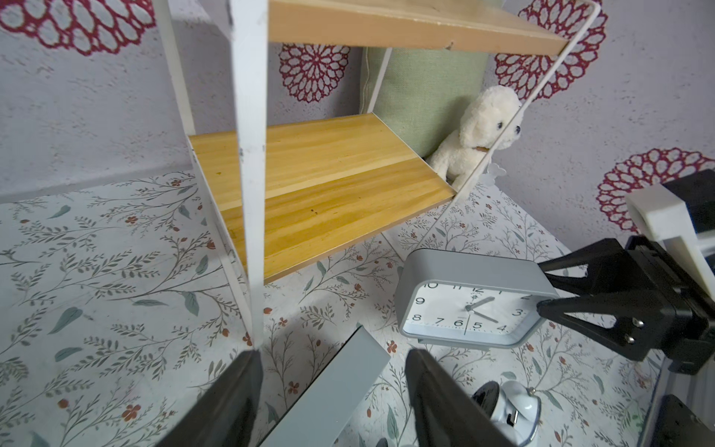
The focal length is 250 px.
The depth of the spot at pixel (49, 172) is 15 in.
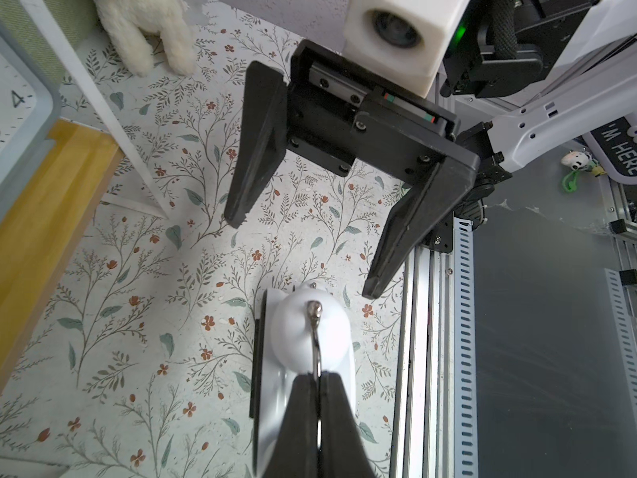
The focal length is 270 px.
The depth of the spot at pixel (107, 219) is 14 in.
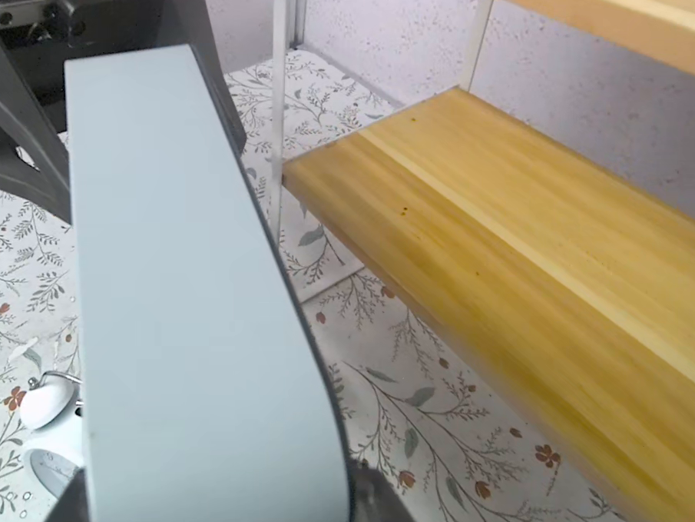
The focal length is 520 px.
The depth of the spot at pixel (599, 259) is 14 in.
